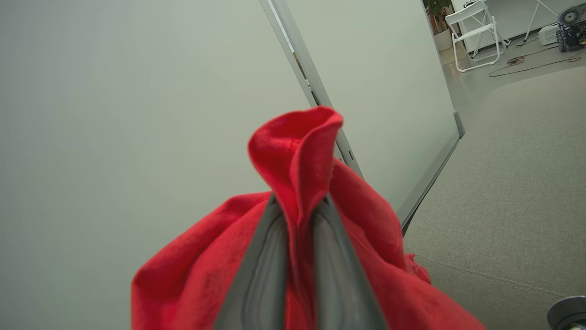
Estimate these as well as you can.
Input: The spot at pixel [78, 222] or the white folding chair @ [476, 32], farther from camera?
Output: The more distant is the white folding chair @ [476, 32].
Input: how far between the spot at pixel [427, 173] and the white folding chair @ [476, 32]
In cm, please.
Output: ~316.8cm
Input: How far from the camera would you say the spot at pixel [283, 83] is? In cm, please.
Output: Around 62.5cm.
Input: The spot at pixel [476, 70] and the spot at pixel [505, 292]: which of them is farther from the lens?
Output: The spot at pixel [476, 70], I'd say.
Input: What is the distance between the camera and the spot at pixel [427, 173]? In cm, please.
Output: Close to 111.5cm.
